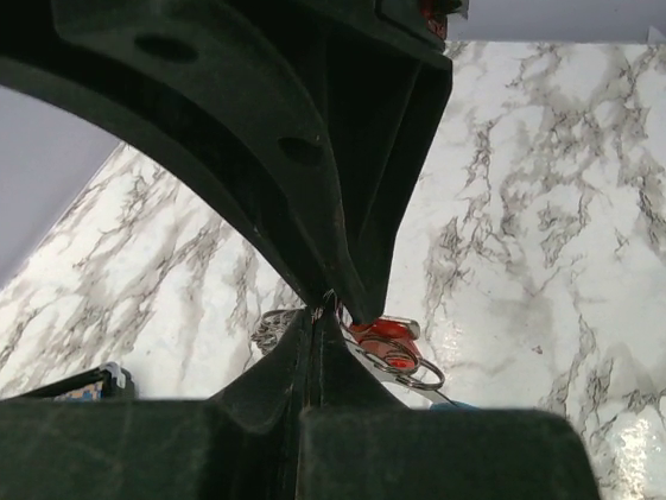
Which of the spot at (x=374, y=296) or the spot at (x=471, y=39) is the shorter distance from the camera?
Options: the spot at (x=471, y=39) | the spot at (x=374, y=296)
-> the spot at (x=374, y=296)
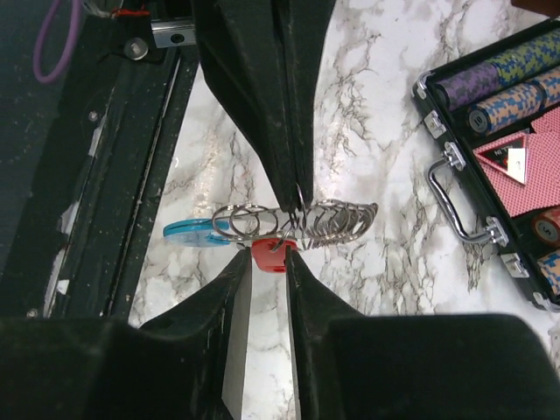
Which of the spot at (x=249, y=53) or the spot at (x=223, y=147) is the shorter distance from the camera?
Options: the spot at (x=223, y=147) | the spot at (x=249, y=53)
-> the spot at (x=249, y=53)
